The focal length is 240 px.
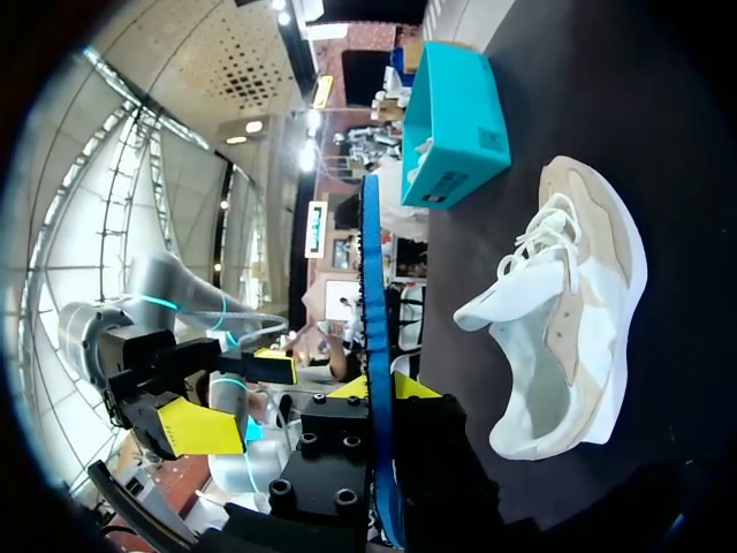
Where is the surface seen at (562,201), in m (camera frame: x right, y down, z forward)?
(0.144, -0.067, 0.150)

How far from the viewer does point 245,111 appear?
4.528 meters

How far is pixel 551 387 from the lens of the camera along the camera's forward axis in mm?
175

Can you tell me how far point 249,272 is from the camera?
6.400 meters

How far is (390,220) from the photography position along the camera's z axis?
1.200 meters

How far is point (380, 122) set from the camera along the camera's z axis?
16.274 feet

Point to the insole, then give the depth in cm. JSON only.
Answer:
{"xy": [371, 300], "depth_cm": 8.4}

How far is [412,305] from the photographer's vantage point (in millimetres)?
1437

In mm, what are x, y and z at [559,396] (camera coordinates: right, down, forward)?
(164, 107, 166)

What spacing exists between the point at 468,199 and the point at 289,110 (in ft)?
22.537

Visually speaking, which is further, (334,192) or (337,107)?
(334,192)

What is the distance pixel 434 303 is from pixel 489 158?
53.8 cm

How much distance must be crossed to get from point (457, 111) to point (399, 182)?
33.69 inches

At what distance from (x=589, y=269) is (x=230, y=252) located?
7.213m

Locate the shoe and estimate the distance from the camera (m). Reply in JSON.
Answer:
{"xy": [564, 333], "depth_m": 0.123}

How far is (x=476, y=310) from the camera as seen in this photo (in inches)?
5.55

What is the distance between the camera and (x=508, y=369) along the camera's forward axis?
1.109 ft

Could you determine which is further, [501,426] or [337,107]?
[337,107]
